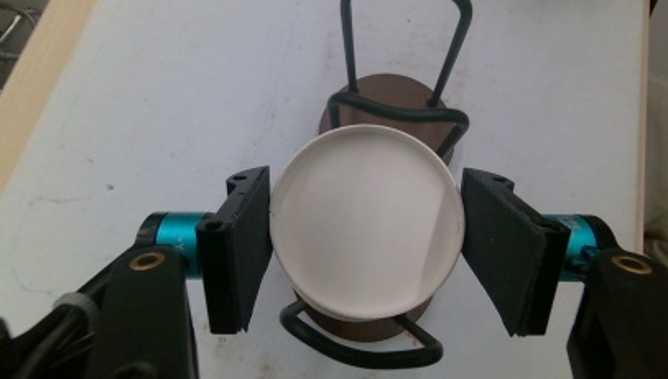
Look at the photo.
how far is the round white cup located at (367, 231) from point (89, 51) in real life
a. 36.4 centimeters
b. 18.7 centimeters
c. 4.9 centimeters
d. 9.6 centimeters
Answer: a
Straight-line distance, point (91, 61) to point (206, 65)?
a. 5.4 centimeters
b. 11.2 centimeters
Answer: b
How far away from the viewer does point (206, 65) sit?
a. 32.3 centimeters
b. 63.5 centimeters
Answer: a
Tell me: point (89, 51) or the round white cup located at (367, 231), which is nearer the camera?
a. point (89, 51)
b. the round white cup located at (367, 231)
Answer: b
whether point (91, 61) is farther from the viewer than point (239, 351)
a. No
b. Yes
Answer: b
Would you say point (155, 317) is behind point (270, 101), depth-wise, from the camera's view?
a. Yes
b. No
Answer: b
